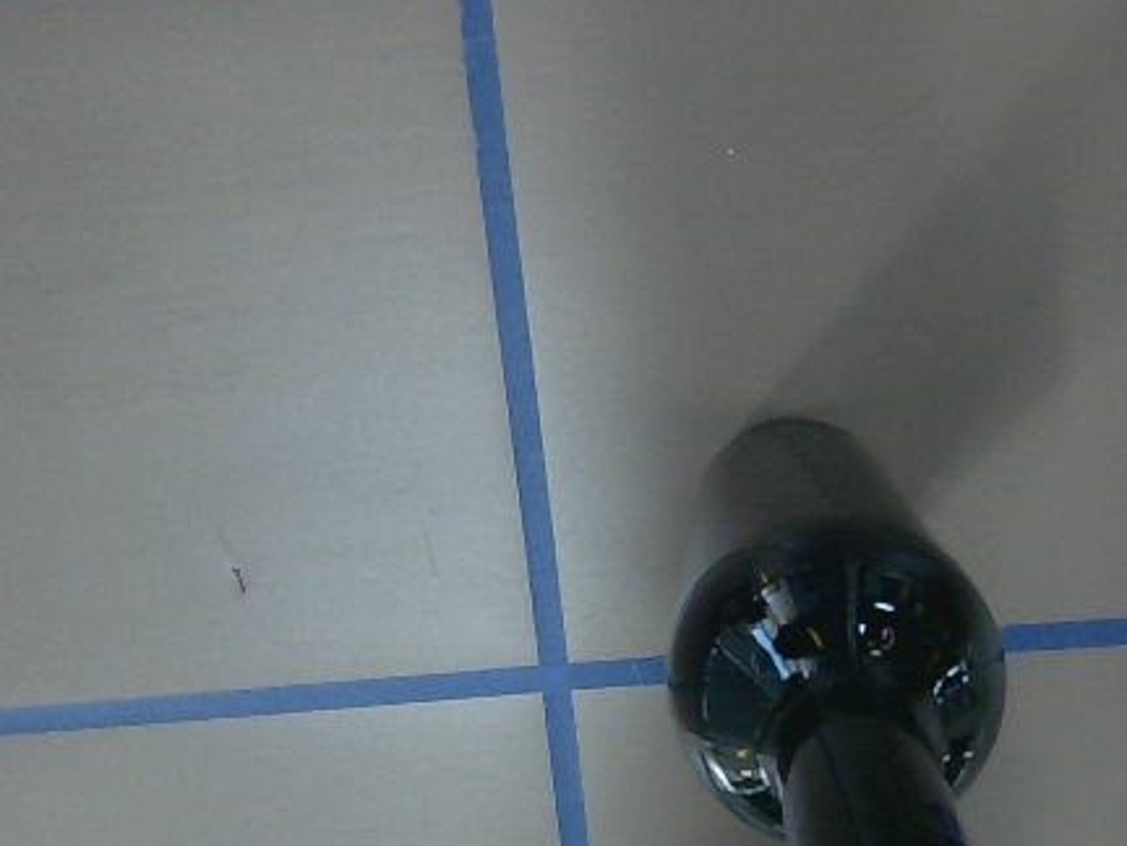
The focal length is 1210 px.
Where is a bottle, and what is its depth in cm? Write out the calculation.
Pixel: (833, 656)
Endpoints: (724, 800), (1003, 659)
Span in pixels = sqrt((1003 - 724)^2 + (800 - 659)^2) = 313 px
Actual span: about 6.6 cm
Distance = focal length * actual span / span in pixels = 1210 * 6.6 / 313 = 25.5 cm
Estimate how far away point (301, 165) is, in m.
0.37
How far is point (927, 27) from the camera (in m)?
0.36
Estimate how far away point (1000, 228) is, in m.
0.38
